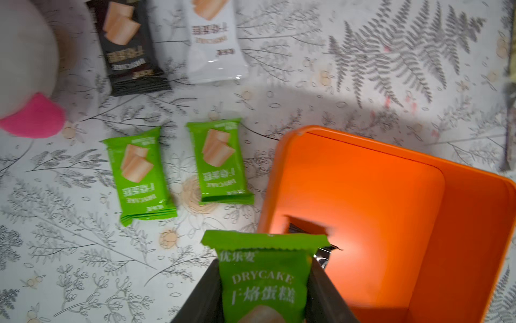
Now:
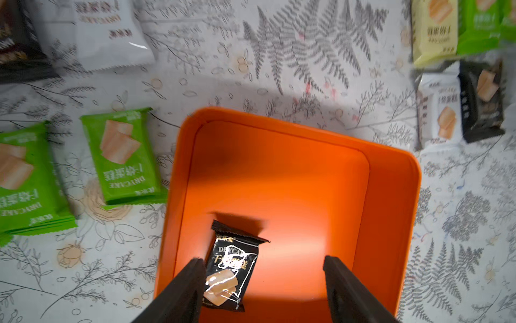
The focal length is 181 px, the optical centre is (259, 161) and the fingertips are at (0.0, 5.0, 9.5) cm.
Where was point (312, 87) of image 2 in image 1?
[392, 100]
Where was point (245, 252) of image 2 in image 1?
[318, 256]
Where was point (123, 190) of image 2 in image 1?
[217, 190]
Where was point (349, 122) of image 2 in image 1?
[428, 138]
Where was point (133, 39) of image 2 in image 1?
[235, 57]
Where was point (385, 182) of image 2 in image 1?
[467, 204]
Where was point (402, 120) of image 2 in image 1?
[488, 137]
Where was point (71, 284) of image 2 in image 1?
[168, 262]
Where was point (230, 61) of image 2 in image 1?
[314, 75]
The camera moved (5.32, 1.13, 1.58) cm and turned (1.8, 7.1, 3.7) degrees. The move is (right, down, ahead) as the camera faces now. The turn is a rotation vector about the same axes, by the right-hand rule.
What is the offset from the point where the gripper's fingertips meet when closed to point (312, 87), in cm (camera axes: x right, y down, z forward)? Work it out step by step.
Match in image 1: (392, 100)
Lens distortion: small
Corrected for the turn = (392, 100) rotated by (-1.8, -7.1, -3.7) degrees = (356, 104)
Parallax in x = 356 - 312 = 44 px
Pixels from centre = 356 - 259 = 97 px
Depth = (focal length × move right - pixels from centre × move ahead) / parallax = (181 × 5.32 - 97 × 1.58) / 44 = (962.92 - 153.26) / 44 = 809.66 / 44 = 18.4 cm
Right of the camera ≈ 5.3 cm
Down from the camera ≈ -7.1 cm
From the fingertips = (right, down, depth) - fingertips = (5.3, -7.1, 18.4) - (0.0, 5.0, 9.5) = (5.3, -12.1, 8.9) cm
Between the fingers? no
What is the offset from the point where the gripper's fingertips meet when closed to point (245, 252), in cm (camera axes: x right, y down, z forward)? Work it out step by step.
Match in image 1: (318, 256)
Lens distortion: small
Corrected for the turn = (318, 256) rotated by (-1.8, -7.1, -3.7) degrees = (301, 257)
Parallax in x = 301 - 245 = 56 px
Pixels from centre = 301 - 259 = 42 px
Depth = (focal length × move right - pixels from centre × move ahead) / parallax = (181 × 5.32 - 42 × 1.58) / 56 = (962.92 - 66.36) / 56 = 896.56 / 56 = 16.0 cm
Right of the camera ≈ -1.3 cm
Down from the camera ≈ 7.5 cm
From the fingertips = (right, down, depth) - fingertips = (-1.3, 7.5, 16.0) - (0.0, 5.0, 9.5) = (-1.3, 2.5, 6.5) cm
Between the fingers? no
